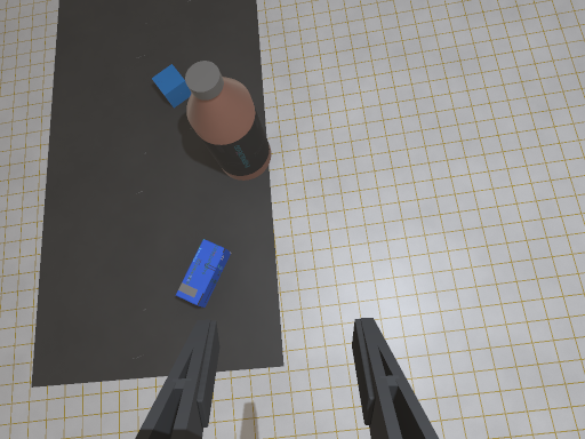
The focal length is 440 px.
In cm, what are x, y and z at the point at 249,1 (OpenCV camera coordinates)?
(-5.7, -29.1, 59.2)

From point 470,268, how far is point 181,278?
1.041 ft

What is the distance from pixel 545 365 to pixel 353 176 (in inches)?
10.80

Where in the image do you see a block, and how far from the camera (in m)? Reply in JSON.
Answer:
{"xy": [173, 86], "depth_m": 0.535}

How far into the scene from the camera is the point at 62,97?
1.922ft

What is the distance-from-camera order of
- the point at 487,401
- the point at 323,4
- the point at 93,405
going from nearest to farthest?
the point at 487,401 < the point at 93,405 < the point at 323,4

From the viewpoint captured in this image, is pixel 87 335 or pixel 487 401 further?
pixel 87 335

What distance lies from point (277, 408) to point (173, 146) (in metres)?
0.327

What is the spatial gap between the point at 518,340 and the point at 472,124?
0.242 metres

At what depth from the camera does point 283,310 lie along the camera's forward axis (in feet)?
1.577

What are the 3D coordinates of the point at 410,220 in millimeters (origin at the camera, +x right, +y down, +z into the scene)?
(131, 1, 491)

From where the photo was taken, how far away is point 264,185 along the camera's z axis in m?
0.521

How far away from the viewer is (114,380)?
0.481 m

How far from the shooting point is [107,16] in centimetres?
61.3

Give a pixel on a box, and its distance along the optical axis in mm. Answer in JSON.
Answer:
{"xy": [203, 273], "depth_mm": 474}

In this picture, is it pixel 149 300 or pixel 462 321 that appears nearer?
pixel 462 321

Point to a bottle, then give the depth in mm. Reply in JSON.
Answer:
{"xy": [226, 121], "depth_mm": 404}

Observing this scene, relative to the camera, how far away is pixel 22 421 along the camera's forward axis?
48.2 centimetres

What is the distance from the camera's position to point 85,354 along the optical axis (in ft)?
1.615

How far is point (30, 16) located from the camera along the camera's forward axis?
2.065ft
